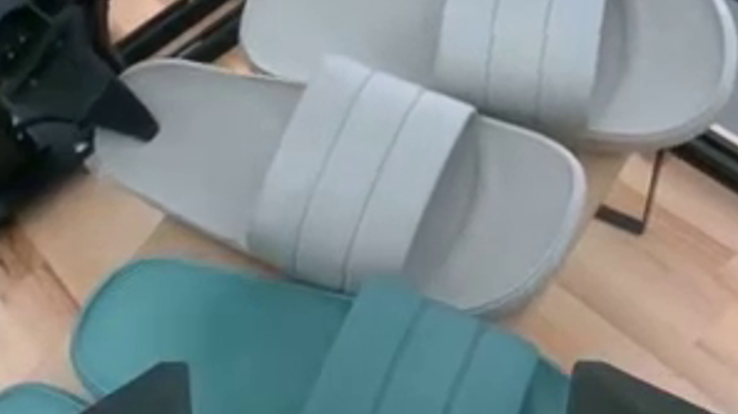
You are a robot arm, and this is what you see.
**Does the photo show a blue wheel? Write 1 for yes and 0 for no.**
0

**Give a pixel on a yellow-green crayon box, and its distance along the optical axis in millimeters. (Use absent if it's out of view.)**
absent

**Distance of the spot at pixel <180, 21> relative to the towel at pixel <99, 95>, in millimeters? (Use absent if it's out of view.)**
absent

